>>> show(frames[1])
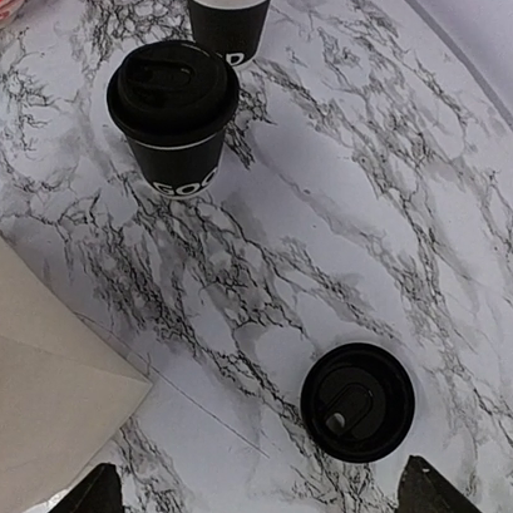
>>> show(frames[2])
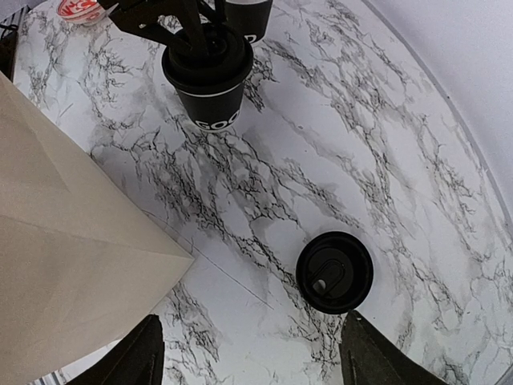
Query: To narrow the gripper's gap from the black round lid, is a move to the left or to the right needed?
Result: right
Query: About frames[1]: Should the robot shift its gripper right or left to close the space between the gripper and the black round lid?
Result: right
